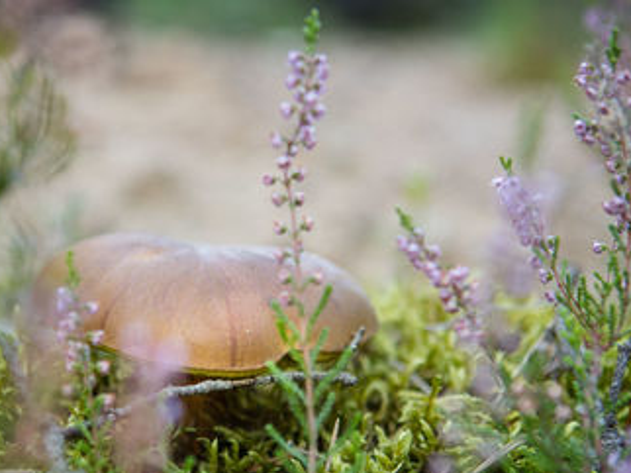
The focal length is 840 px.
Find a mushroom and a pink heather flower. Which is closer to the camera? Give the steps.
Mushroom: pixel (198, 301), depth ≈ 24.9 cm
Pink heather flower: pixel (291, 146), depth ≈ 21.0 cm
Depths: 21.0 < 24.9
Answer: pink heather flower
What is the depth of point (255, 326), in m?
0.245
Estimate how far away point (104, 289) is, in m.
0.260
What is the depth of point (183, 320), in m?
0.244
